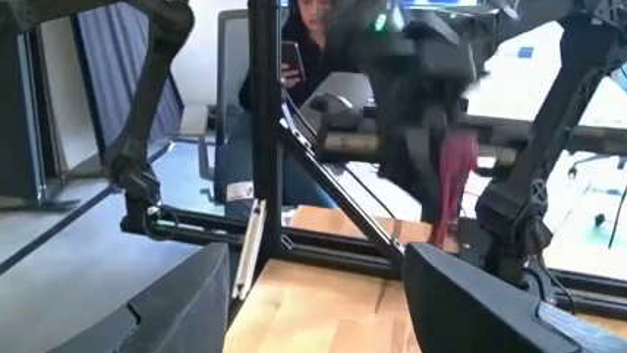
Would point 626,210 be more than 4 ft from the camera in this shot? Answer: yes
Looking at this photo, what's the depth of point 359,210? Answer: 2.4 ft
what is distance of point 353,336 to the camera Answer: 2.1 ft
